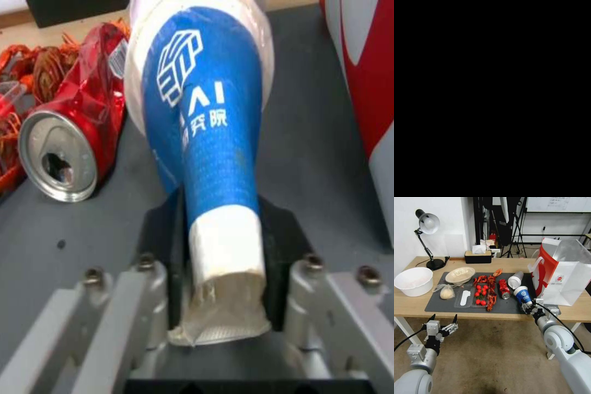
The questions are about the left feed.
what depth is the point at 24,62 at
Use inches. 13.4
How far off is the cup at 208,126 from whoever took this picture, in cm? 10.1
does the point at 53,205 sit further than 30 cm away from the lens No.
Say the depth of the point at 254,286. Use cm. 8.8
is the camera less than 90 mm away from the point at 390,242 No.
